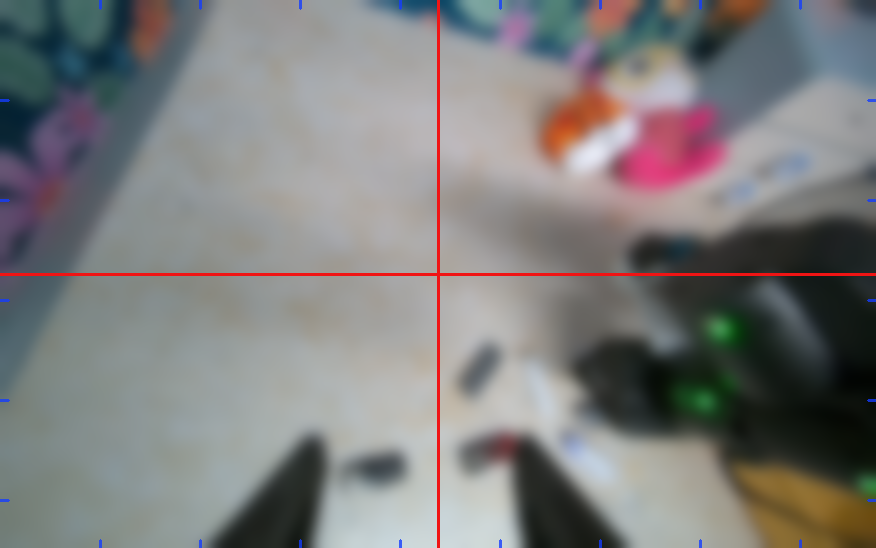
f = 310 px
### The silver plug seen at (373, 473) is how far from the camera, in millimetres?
257 mm.

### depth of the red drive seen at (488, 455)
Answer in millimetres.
It's 276 mm away.

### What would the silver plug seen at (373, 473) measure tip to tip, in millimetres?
I'd say 54 mm.

